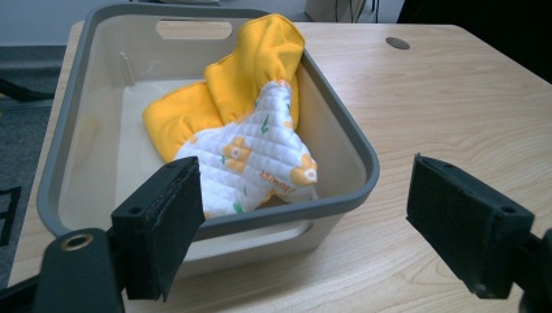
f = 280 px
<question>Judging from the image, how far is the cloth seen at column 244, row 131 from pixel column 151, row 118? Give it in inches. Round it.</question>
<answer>4 inches</answer>
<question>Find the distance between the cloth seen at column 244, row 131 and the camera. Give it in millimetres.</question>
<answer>241 millimetres</answer>
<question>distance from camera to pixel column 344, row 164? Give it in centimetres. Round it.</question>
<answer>22 centimetres</answer>
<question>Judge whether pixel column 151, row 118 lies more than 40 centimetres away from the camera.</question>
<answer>No</answer>
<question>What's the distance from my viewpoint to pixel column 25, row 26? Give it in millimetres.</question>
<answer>1167 millimetres</answer>
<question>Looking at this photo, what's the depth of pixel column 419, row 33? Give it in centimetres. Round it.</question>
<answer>60 centimetres</answer>
